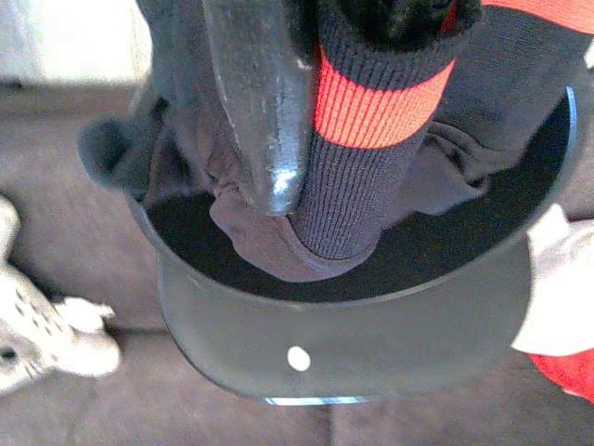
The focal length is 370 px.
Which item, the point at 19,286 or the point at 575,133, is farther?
the point at 19,286

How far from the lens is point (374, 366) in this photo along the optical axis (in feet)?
1.26

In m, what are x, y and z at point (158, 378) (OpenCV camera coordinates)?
(-0.321, 0.346, 0.844)

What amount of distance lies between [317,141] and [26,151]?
0.66 metres

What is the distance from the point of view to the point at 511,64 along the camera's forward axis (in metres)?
0.13

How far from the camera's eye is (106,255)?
649 millimetres

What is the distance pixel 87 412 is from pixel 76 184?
1.792 feet

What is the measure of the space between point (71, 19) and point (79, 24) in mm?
16

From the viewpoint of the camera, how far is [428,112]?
0.06 meters

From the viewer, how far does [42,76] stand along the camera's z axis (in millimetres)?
823

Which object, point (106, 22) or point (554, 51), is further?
point (106, 22)

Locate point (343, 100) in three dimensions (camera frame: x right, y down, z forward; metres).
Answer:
(0.007, -0.020, 0.058)

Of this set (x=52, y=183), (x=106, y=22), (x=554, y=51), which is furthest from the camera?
(x=106, y=22)

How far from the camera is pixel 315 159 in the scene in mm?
66

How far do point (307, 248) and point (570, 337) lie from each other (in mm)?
715

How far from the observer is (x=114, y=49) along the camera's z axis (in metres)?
0.80

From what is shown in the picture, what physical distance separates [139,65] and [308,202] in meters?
0.91

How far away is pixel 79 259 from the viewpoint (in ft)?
2.14

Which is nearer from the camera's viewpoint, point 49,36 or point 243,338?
point 243,338

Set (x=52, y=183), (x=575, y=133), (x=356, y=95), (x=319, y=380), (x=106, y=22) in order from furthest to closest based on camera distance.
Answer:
(x=106, y=22), (x=52, y=183), (x=319, y=380), (x=575, y=133), (x=356, y=95)

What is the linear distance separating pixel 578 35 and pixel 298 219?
0.11 metres

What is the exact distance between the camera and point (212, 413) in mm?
829

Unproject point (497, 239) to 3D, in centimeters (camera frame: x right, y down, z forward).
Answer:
(16.2, 0.9, 29.8)
